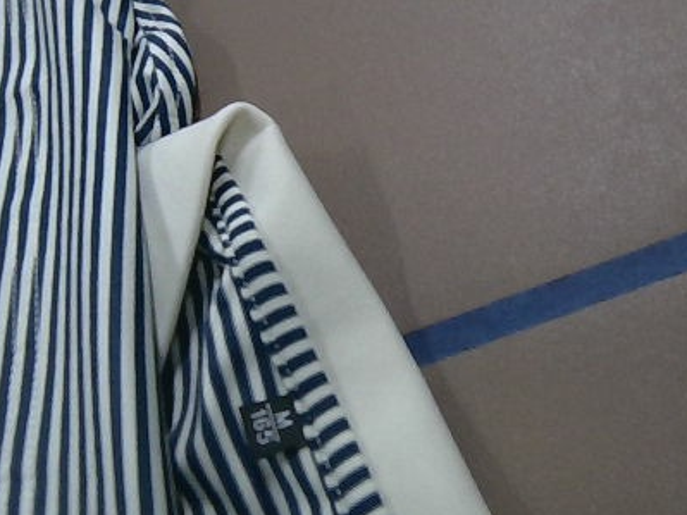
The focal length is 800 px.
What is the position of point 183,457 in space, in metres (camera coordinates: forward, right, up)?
(0.201, -0.039, -0.049)

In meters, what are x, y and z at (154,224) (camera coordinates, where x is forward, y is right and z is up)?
(0.221, -0.051, 0.009)

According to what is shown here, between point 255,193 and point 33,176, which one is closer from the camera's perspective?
point 255,193

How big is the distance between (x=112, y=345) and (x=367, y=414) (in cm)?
6.9

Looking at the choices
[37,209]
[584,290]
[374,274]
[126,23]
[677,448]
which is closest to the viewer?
[677,448]

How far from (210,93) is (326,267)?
0.09 meters

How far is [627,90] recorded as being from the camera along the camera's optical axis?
21.4 centimetres

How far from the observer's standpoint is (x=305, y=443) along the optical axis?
19.1 cm

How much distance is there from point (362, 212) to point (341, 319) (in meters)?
0.04

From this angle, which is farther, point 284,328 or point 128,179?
point 128,179

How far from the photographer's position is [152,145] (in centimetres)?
23.0

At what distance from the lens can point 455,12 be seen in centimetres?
24.5

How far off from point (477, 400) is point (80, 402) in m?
0.10

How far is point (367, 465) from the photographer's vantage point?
18.3 centimetres

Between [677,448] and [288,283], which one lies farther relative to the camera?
[288,283]

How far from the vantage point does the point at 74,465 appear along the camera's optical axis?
0.20 metres

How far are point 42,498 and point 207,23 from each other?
162 millimetres

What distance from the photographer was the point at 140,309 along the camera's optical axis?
0.21 meters

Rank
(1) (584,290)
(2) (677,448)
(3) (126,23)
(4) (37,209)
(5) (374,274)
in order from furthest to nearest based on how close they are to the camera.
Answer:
(3) (126,23) → (4) (37,209) → (5) (374,274) → (1) (584,290) → (2) (677,448)

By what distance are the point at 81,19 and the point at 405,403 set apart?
0.17 m

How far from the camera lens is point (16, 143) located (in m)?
0.25

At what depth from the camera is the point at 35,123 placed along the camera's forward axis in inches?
10.00

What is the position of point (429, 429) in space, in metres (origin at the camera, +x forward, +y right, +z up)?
(0.183, 0.020, -0.040)
